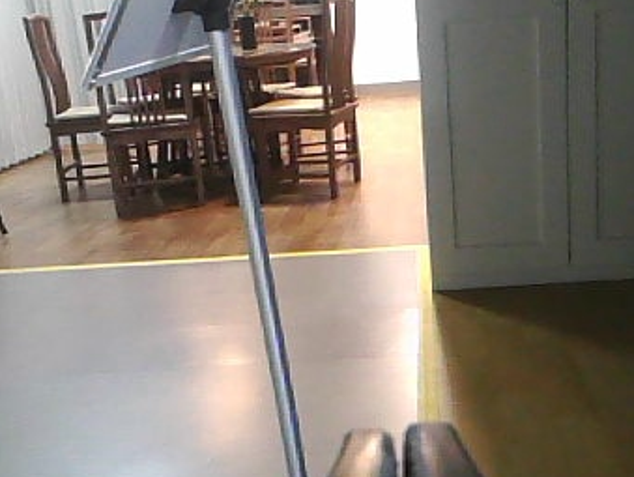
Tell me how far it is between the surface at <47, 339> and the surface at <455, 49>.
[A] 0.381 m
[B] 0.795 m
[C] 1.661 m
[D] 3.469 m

C

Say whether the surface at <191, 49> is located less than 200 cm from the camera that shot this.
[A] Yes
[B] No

A

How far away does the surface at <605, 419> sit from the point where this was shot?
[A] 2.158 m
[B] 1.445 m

A

